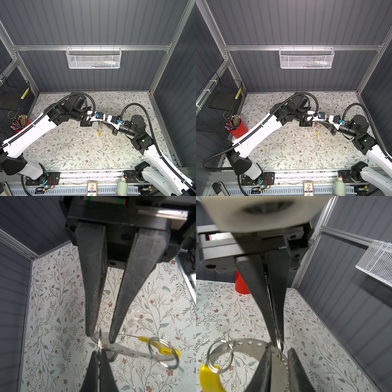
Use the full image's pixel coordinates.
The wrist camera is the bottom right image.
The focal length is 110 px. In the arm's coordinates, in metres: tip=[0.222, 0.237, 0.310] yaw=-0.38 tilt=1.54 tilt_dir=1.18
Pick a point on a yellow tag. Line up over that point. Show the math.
Yellow tag: at (209, 379)
Going straight down, the gripper lands at: (276, 359)
Gap right in the picture ≈ -0.053 m
Gap up in the picture ≈ -0.003 m
Picture right, in the arm's axes = (cos(yaw), sin(yaw)) = (cos(-0.38), sin(-0.38)) = (0.929, -0.371)
Picture up, in the arm's axes = (-sin(yaw), cos(yaw)) = (0.371, 0.929)
Move = gap right × picture right + gap up × picture up = -0.053 × (0.929, -0.371) + (-0.003) × (0.371, 0.929) = (-0.050, 0.017) m
New position = tip + move = (0.222, 0.237) + (-0.050, 0.017) = (0.172, 0.254) m
Length of the move = √((-0.050)² + 0.017²) = 0.053 m
Lined up already (within 0.02 m)? 0.053 ≥ 0.02, so no
